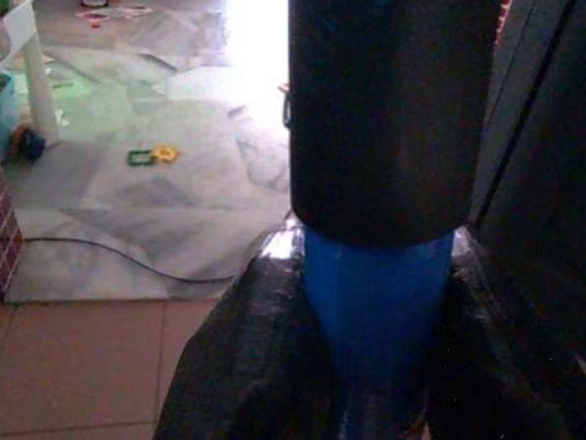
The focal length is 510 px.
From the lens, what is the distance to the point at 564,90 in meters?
0.86

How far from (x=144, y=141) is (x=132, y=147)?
47 mm

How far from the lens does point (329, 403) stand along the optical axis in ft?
0.24

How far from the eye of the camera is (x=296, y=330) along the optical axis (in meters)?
0.06

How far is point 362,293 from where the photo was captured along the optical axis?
0.208 ft

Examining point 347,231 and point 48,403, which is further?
point 48,403

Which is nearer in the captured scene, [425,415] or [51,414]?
[425,415]

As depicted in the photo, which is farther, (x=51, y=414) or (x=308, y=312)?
(x=51, y=414)

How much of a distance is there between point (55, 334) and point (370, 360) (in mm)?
1064

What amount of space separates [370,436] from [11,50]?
1323mm

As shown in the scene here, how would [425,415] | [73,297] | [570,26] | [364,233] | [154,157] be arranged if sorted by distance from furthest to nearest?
1. [154,157]
2. [73,297]
3. [570,26]
4. [425,415]
5. [364,233]

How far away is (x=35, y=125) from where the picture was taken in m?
1.44

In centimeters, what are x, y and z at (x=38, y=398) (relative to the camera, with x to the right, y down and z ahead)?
(-43.7, 30.5, 91.2)

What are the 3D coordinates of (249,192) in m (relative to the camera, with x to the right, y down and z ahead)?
(-0.117, -0.077, 1.410)

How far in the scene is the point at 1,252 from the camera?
3.432ft

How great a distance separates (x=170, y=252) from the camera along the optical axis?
1.20 m

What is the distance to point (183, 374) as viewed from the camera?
5.9cm

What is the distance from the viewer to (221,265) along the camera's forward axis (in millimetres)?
1189

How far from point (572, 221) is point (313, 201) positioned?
103.4cm

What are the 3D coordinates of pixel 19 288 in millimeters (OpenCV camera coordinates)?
(-559, 140, 1085)

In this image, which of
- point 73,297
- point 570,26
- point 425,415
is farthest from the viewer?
point 73,297
